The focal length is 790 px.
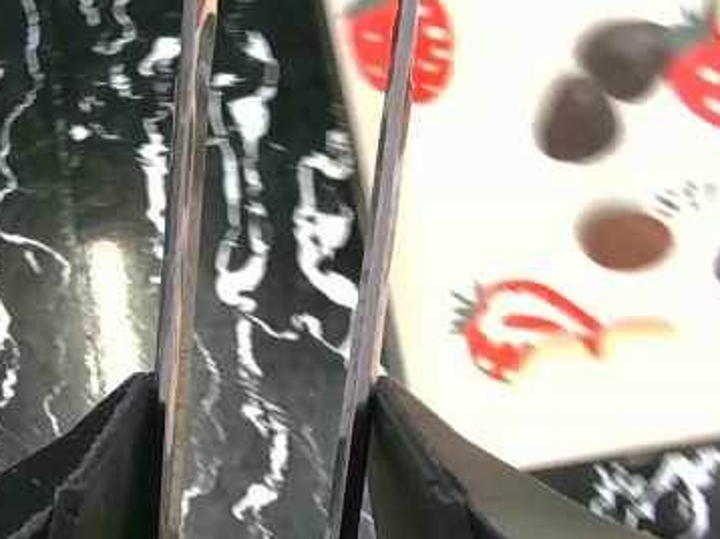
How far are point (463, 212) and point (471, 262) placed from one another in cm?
2.2

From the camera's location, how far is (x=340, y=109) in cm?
35.0

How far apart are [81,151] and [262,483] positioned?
0.581 feet

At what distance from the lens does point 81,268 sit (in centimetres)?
36.0

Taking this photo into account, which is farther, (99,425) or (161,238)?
(161,238)

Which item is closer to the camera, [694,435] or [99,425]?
[99,425]

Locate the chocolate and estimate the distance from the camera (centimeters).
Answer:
(580, 117), 34.4 centimeters

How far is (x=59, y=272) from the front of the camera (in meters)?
0.360

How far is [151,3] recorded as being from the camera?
34.8 cm

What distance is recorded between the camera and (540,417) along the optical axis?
1.153 feet

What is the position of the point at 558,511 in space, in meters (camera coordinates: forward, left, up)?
(0.085, -0.021, -0.026)

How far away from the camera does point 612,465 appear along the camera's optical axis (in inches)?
13.97

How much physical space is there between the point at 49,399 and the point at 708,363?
0.979ft

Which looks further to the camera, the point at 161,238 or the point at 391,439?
the point at 161,238

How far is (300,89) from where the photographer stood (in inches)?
13.78

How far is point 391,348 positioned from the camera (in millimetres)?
351

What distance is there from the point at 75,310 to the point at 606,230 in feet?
0.792

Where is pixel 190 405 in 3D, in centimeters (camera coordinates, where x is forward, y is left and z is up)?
(36.4, 8.1, -6.4)
